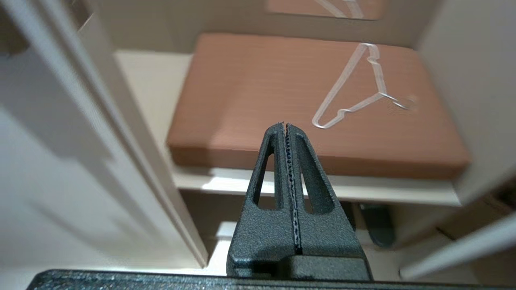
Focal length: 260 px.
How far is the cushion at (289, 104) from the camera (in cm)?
65.6
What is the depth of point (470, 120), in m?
0.606
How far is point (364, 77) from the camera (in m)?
0.718
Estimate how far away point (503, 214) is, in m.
0.765
